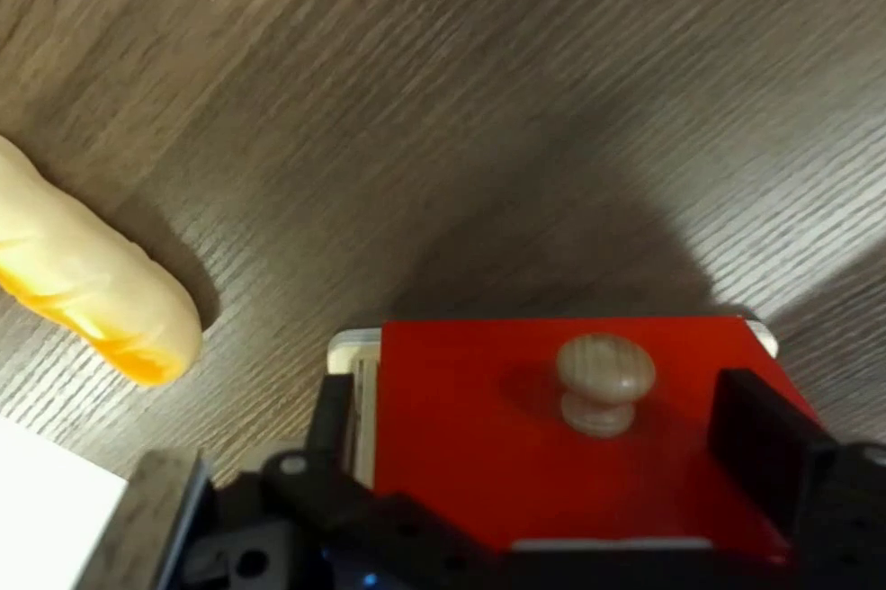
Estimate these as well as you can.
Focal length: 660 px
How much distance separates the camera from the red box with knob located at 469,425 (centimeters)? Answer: 17.1 centimeters or so.
